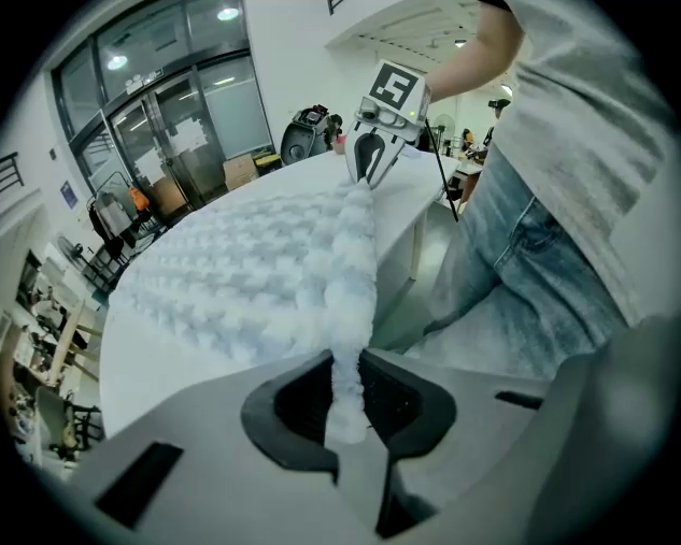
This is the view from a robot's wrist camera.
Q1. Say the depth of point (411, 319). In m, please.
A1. roughly 0.853 metres

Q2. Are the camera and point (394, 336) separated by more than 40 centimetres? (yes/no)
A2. yes

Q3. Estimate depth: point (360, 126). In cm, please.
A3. roughly 20.4 centimetres

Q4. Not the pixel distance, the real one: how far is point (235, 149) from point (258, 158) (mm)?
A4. roughly 498 millimetres

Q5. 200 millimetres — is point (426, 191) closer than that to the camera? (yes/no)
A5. no

